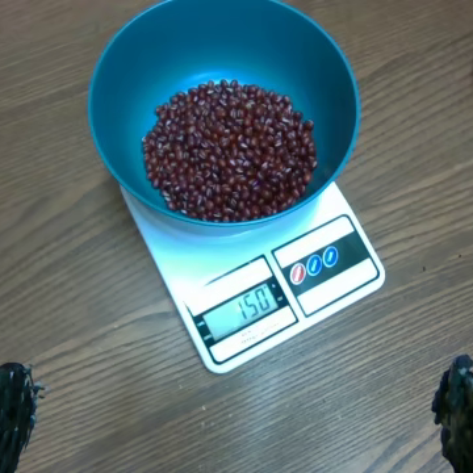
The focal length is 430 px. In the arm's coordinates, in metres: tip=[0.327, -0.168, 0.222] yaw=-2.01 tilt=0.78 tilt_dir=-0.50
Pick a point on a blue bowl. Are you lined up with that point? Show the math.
Blue bowl: at (195, 41)
Spot straight below the gripper: (222, 383)
Gap right in the picture ~ -0.027 m
Gap up in the picture ~ 0.239 m
Picture right, in the arm's axes = (cos(yaw), sin(yaw)) = (cos(-2.01), sin(-2.01)) = (-0.425, -0.905)
Picture up, in the arm's axes = (-sin(yaw), cos(yaw)) = (0.905, -0.425)
Move = gap right * picture right + gap up * picture up = -0.027 * (-0.425, -0.905) + 0.239 * (0.905, -0.425) = (0.228, -0.077) m
New position = tip + move = (0.327, -0.168) + (0.228, -0.077) = (0.555, -0.245) m
Length of the move = sqrt(0.228**2 + (-0.077)**2) = 0.241 m
Lined up (within 0.02 m)? 0.241 >= 0.02, so no
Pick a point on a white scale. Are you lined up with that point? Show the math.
White scale: at (259, 281)
Spot straight below the gripper: (222, 383)
Gap right in the picture ~ 0.025 m
Gap up in the picture ~ 0.073 m
Picture right, in the arm's axes = (cos(yaw), sin(yaw)) = (cos(-2.01), sin(-2.01)) = (-0.425, -0.905)
Picture up, in the arm's axes = (-sin(yaw), cos(yaw)) = (0.905, -0.425)
Move = gap right * picture right + gap up * picture up = 0.025 * (-0.425, -0.905) + 0.073 * (0.905, -0.425) = (0.055, -0.054) m
New position = tip + move = (0.327, -0.168) + (0.055, -0.054) = (0.382, -0.222) m
Length of the move = sqrt(0.055**2 + (-0.054)**2) = 0.077 m
Lined up (within 0.02 m)? 0.077 >= 0.02, so no
